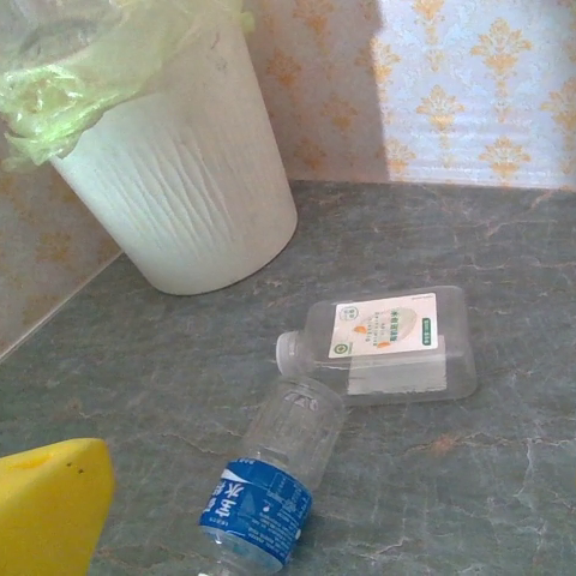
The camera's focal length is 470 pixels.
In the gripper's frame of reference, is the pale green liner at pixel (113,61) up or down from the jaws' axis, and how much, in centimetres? 7.0 cm up
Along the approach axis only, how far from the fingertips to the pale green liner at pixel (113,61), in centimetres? ~35.1 cm
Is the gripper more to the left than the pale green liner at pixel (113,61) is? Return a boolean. false
